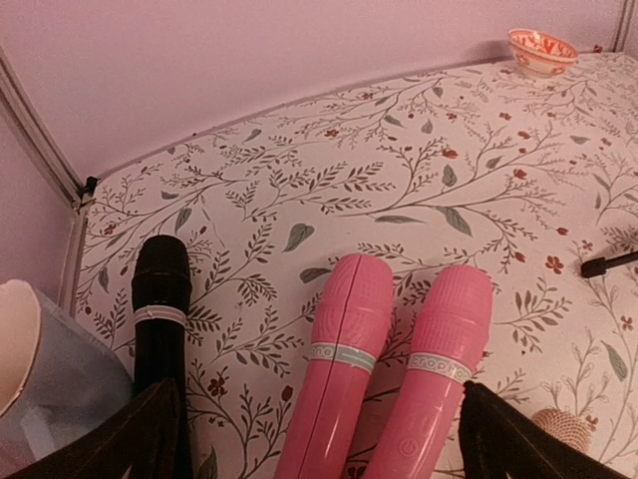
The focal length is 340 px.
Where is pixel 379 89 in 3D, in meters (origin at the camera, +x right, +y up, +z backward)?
(0.083, 0.190, -0.412)

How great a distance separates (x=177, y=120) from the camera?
1.333 feet

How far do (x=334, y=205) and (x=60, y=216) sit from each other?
1.199 ft

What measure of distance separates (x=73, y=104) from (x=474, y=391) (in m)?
0.476

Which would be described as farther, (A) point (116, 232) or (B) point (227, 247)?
(A) point (116, 232)

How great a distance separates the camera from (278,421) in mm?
185

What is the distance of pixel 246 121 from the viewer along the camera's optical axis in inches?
15.82

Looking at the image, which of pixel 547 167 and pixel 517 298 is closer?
pixel 517 298

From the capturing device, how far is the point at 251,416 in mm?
188

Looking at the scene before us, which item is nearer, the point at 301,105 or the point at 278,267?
the point at 278,267

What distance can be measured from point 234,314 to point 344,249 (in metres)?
0.095

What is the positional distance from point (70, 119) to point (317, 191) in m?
0.337

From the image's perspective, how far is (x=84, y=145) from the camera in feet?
1.227

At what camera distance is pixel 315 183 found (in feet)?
1.023

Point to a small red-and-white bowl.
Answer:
(540, 51)

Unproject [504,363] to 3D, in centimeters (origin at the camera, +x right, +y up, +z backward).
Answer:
(12.1, -8.2, -18.5)

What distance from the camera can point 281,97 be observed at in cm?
43.5

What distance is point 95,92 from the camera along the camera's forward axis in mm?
333
